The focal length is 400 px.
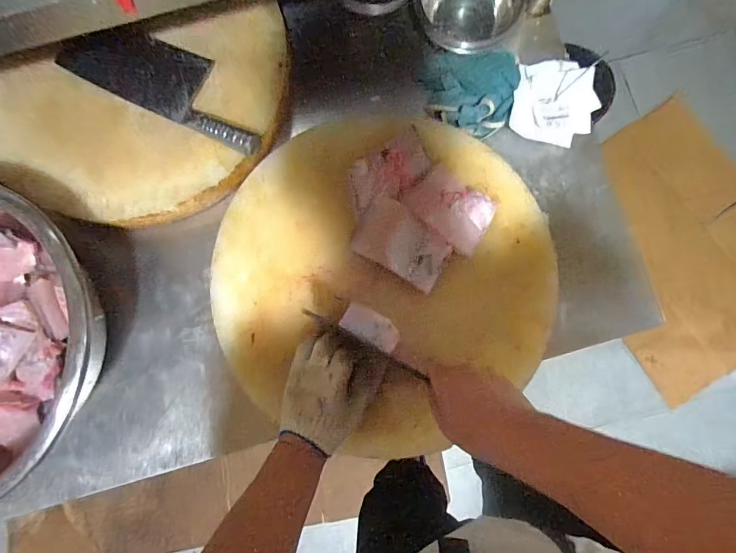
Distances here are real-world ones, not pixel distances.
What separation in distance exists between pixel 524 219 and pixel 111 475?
26.57 inches

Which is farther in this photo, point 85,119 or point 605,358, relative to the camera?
point 605,358

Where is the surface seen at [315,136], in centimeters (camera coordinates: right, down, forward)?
(-7.4, -19.9, 57.3)

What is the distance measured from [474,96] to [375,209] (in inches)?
8.84

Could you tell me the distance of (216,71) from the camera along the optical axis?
562mm

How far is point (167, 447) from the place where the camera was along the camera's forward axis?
551mm

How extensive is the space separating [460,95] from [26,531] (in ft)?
5.62

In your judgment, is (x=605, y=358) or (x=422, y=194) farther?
(x=605, y=358)

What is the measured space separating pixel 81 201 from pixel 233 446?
1.274ft

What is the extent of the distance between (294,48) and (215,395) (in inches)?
20.89

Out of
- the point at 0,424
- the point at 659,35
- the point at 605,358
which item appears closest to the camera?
the point at 0,424

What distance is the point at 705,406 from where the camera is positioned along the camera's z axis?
4.208 feet

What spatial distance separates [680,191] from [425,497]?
1267mm

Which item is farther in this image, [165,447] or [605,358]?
[605,358]

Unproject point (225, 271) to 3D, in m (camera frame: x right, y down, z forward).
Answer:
(-0.196, -0.007, 0.550)

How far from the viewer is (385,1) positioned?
60.4 centimetres

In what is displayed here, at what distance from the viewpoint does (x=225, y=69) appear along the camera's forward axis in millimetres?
562

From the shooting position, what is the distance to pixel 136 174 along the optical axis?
538mm

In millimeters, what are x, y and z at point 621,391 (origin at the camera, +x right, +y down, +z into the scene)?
(815, 370, 1287)

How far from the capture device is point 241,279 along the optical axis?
1.800 feet

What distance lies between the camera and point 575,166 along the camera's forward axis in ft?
1.97

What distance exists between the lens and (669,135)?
4.227ft

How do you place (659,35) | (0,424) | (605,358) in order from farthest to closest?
1. (659,35)
2. (605,358)
3. (0,424)
